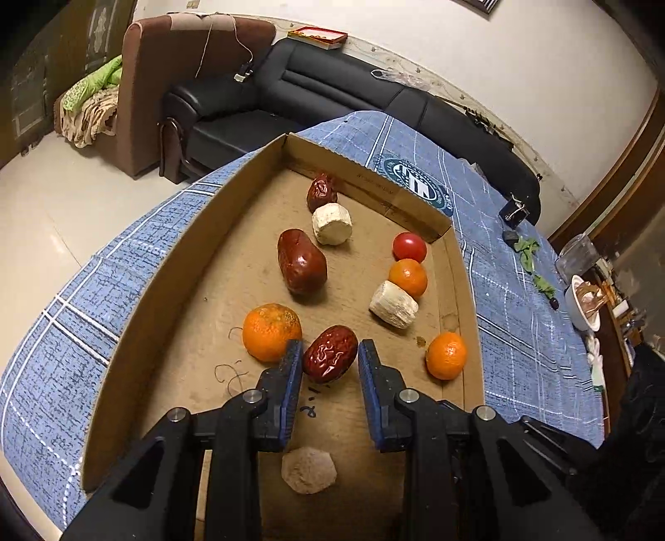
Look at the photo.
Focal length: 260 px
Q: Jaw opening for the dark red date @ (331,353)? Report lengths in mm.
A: Around 20 millimetres.
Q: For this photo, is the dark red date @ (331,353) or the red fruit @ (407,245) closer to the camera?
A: The dark red date.
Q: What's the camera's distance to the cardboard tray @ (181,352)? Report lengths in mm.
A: Around 117 millimetres.
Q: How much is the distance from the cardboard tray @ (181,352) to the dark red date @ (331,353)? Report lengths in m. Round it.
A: Around 0.08 metres.
